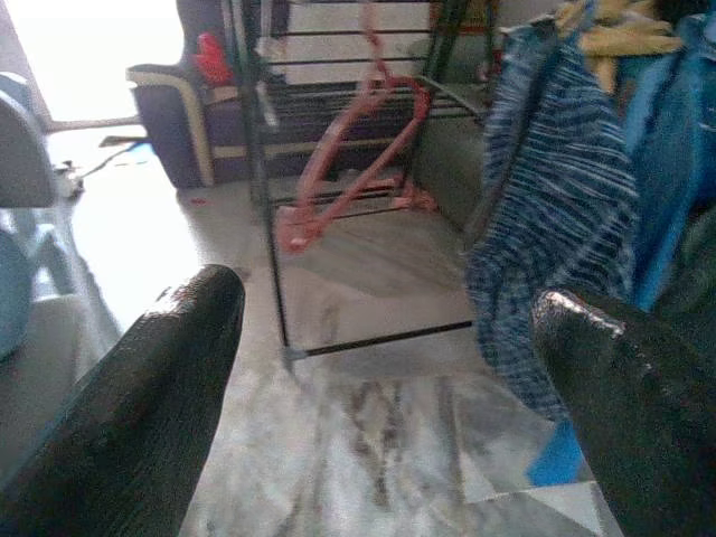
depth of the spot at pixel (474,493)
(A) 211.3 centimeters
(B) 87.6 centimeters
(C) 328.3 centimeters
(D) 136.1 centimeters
(B)

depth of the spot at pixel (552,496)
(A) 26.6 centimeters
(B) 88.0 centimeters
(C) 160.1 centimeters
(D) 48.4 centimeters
(B)

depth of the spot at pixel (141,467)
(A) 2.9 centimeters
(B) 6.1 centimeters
(B)

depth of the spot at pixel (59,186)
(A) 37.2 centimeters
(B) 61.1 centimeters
(B)

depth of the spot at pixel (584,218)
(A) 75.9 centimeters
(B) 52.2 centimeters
(B)

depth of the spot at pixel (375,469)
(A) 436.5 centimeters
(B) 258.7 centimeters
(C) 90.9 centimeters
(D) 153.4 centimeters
(C)

